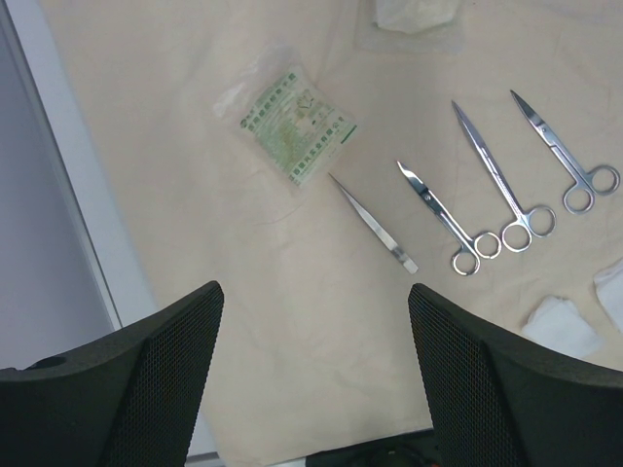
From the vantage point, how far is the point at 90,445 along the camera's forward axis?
0.211 ft

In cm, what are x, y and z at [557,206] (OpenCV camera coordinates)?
(23.0, -2.8, 36.2)

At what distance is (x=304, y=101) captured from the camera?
1.095 feet

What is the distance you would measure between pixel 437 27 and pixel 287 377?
377 millimetres

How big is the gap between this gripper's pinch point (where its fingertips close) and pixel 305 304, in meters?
0.254

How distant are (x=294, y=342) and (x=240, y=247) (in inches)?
4.61

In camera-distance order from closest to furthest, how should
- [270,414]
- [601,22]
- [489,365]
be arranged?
[489,365]
[601,22]
[270,414]

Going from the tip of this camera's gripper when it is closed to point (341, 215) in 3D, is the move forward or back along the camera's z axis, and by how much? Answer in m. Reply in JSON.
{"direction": "forward", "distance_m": 0.229}

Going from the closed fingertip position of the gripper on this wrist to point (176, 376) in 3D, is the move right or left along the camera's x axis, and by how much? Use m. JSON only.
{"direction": "left", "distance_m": 0.036}

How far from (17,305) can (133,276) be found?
0.103 metres

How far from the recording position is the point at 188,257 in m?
0.397

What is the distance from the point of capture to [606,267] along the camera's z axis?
36.7 cm

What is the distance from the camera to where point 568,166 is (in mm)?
354

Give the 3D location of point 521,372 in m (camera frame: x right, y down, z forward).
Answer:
(0.036, 0.024, 0.067)

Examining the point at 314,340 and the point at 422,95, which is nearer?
the point at 422,95

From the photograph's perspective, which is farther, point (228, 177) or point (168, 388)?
point (228, 177)

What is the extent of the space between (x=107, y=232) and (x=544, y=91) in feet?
1.481

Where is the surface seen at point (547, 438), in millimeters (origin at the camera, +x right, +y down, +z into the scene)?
(37, 33, 61)

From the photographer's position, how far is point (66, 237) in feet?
1.397

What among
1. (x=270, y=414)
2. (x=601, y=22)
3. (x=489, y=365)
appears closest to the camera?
(x=489, y=365)

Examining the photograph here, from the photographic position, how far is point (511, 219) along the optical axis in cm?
36.8

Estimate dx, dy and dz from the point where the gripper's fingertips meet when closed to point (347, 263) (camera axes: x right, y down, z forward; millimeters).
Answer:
(31, 7, 238)

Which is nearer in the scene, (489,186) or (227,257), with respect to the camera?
(489,186)

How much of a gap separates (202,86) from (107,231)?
0.182m

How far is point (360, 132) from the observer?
0.361 meters

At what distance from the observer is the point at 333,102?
35.7 cm

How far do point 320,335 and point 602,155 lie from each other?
323 millimetres
